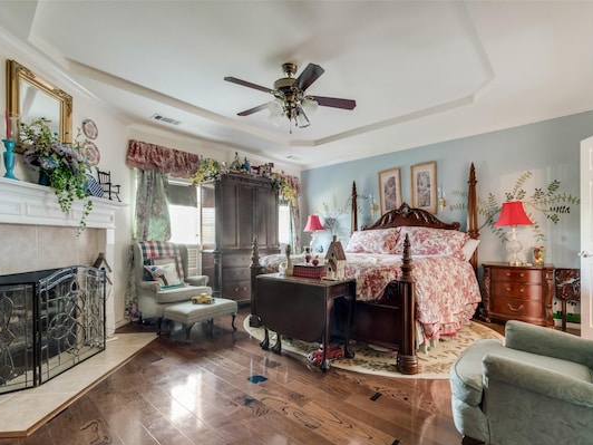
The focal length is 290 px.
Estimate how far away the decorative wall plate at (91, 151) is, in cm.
321.5
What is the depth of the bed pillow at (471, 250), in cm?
393.8
